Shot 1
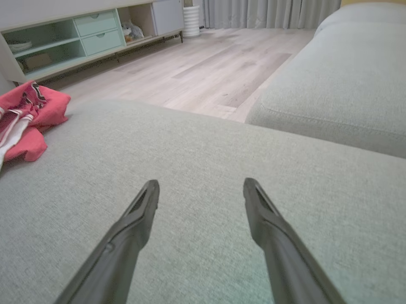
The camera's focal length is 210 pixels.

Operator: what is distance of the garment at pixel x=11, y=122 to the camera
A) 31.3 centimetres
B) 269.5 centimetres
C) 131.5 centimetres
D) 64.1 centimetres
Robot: A
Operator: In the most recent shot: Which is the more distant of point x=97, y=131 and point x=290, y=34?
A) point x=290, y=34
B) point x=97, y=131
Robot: A
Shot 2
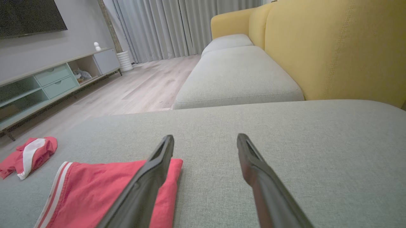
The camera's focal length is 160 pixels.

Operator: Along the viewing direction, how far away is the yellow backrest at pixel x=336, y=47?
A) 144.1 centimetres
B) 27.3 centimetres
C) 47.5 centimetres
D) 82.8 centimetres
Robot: C
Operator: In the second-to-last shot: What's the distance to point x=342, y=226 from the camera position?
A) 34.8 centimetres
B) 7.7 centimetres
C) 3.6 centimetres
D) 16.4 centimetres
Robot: D
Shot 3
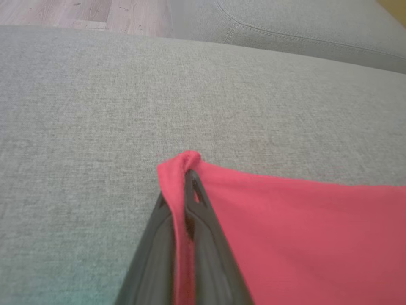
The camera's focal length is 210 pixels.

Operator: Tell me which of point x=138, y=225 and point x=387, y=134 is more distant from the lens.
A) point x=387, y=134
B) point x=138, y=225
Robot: A
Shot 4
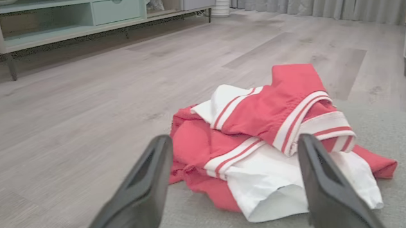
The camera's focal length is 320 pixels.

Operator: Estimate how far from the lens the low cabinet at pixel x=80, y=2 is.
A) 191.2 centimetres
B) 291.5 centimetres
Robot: A
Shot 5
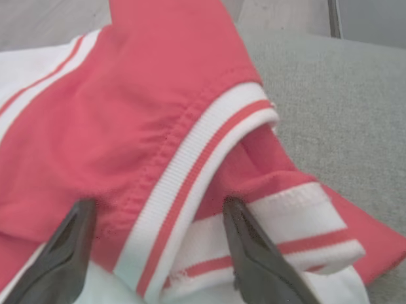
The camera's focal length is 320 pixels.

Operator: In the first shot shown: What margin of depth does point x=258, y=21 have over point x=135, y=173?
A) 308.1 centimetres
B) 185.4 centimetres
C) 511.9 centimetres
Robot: A
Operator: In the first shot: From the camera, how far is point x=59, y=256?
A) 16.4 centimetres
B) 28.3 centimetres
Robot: A
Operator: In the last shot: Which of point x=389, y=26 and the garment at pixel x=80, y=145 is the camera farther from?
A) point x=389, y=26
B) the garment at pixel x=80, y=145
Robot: A
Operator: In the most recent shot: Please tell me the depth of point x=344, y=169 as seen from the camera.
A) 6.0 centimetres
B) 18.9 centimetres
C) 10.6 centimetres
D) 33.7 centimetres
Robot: B
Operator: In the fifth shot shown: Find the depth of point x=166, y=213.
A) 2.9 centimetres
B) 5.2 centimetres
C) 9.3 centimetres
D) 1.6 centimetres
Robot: C
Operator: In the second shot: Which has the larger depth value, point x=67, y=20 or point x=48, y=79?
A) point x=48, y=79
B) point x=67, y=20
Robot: B
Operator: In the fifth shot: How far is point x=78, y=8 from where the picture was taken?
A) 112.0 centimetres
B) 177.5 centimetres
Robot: A
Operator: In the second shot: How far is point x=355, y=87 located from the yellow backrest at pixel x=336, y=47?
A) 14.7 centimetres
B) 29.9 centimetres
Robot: A
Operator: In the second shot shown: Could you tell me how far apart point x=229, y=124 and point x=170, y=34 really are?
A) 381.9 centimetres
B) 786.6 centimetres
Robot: A
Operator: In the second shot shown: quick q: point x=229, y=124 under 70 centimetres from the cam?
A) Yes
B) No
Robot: A
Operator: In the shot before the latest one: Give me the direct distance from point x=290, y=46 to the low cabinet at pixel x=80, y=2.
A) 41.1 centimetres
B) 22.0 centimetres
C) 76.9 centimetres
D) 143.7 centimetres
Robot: D
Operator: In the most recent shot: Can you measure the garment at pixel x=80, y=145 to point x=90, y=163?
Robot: 1.2 centimetres
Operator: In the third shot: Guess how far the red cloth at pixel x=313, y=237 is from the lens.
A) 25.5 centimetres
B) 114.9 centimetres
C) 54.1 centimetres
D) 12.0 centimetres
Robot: D
